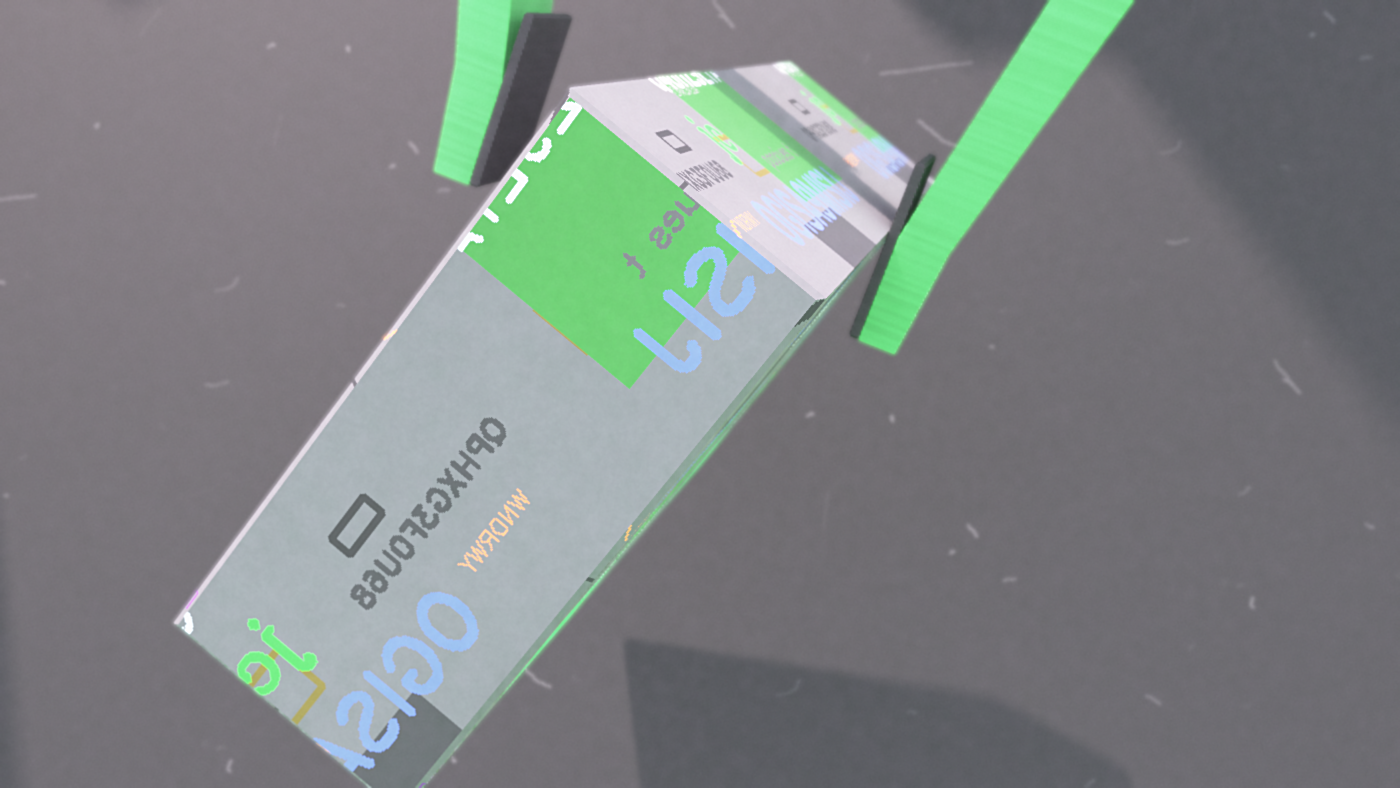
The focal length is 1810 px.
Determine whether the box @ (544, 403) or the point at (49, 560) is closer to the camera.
box @ (544, 403)
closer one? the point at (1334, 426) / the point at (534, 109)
point at (534, 109)
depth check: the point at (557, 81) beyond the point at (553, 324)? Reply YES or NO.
YES
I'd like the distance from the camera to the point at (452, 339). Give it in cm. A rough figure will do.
22
